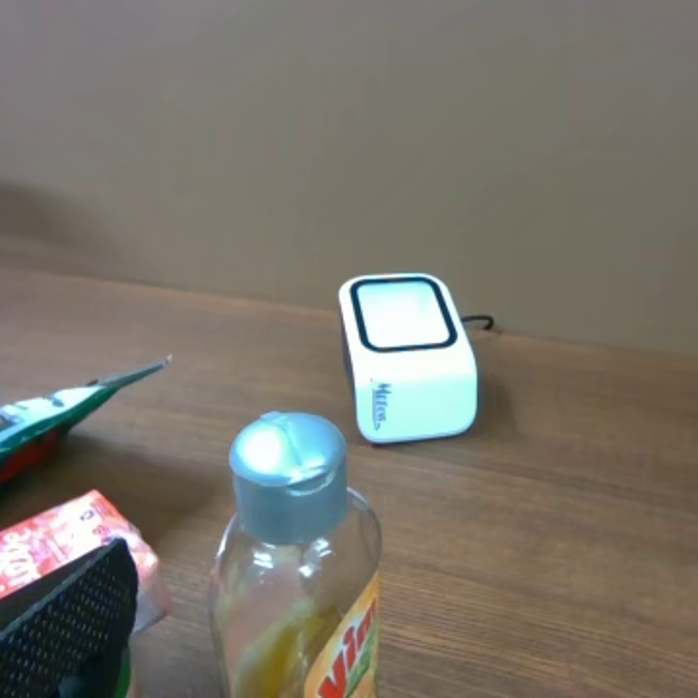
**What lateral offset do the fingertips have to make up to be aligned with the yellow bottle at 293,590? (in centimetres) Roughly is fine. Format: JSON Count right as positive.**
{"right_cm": -4}

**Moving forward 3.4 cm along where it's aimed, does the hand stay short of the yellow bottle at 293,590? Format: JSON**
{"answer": true}

